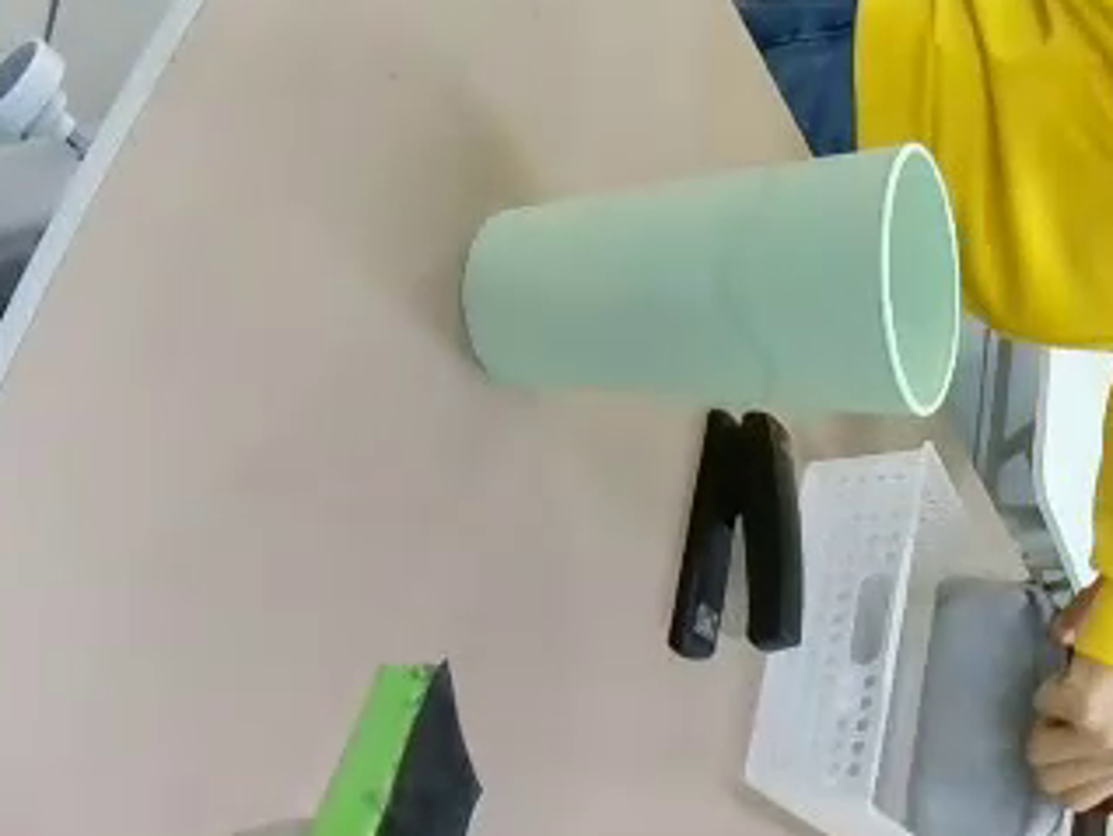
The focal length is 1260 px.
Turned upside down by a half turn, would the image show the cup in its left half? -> Yes.
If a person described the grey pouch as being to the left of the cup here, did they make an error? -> Yes.
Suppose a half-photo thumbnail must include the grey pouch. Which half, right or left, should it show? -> Right.
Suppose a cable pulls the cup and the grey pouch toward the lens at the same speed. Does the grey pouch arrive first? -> No.
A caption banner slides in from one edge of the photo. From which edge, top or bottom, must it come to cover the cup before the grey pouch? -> Top.
